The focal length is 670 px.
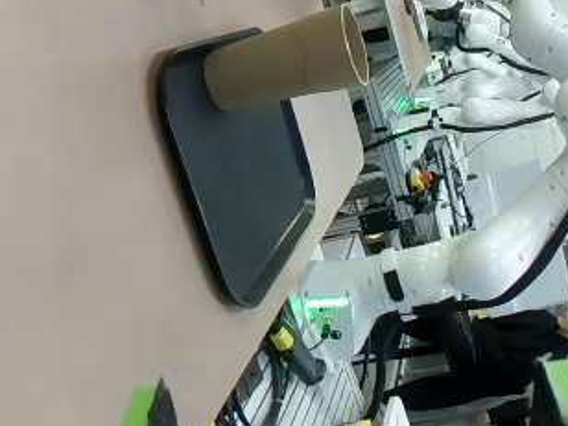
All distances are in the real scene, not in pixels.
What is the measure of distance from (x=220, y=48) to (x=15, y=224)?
14.05 inches

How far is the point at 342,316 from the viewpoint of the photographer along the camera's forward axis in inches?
46.69

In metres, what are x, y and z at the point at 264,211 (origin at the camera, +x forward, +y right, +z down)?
(0.765, -0.022, -0.002)

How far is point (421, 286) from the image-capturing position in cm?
115.0

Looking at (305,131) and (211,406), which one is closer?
(211,406)

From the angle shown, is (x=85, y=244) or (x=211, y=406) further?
(x=211, y=406)

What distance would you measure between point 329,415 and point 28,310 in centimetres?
92.7

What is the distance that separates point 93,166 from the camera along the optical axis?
0.48m

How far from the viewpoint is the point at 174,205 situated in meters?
0.58

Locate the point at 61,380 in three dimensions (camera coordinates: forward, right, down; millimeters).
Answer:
(404, -143, 108)

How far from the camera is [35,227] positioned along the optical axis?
412mm

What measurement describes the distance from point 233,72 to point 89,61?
197mm

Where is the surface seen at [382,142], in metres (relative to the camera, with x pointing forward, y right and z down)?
(2.470, 0.367, -0.260)

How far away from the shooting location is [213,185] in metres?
0.65

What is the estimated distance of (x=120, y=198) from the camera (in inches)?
20.09

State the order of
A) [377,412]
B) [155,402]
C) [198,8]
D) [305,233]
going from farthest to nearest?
[377,412] → [305,233] → [198,8] → [155,402]

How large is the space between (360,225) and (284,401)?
1779 millimetres

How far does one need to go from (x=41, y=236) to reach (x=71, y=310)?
0.05 meters

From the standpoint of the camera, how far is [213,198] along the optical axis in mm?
649

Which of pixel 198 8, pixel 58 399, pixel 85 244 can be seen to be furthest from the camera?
pixel 198 8

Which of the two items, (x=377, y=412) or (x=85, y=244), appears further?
(x=377, y=412)

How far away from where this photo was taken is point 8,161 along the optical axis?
398 mm

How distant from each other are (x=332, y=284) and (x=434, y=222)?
1.61 m
